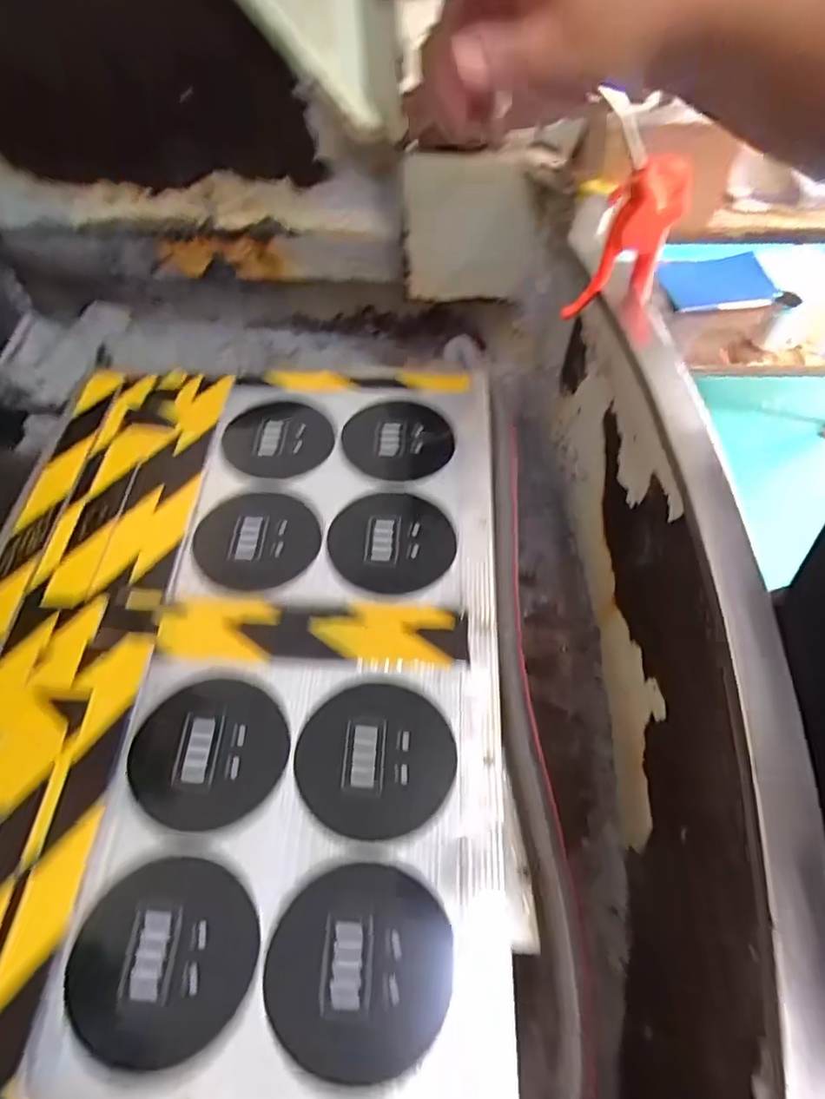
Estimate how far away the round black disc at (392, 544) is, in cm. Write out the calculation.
Opposite edges: (326, 544), (456, 544)
Real size parallel to the image plane ≈ 13.0 cm
Apparent size = 456 − 326 = 130 px
Focal length ≈ 560 px
Depth = focal length × real size / apparent size = 560 × 13.0 / 130 = 56.0 cm
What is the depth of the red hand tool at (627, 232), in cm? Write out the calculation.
Opposite edges: (689, 164), (631, 327)
Real size parallel to the image plane ≈ 15.6 cm
Apparent size = √((689 − 631)² + (327 − 164)²) = 173 px
Depth = focal length × real size / apparent size = 560 × 15.6 / 173 = 50.5 cm
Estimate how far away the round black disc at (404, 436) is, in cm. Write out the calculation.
Opposite edges: (341, 440), (454, 440)
Real size parallel to the image plane ≈ 12.8 cm
Apparent size = 454 − 341 = 113 px
Depth = focal length × real size / apparent size = 560 × 12.8 / 113 = 63.4 cm
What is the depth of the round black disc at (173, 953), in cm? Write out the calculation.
Opposite edges: (164, 858), (164, 1070)
Real size parallel to the image plane ≈ 14.5 cm
Apparent size = 1070 − 858 = 212 px
Depth = focal length × real size / apparent size = 560 × 14.5 / 212 = 38.3 cm
